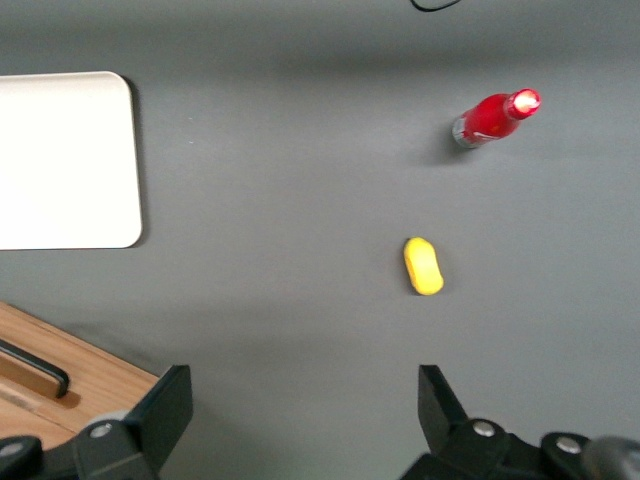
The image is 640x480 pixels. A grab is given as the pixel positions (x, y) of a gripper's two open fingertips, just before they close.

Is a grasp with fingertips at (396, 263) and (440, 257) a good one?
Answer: Yes

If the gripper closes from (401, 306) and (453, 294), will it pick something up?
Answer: No

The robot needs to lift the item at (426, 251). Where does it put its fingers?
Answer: [[400, 270], [440, 259]]

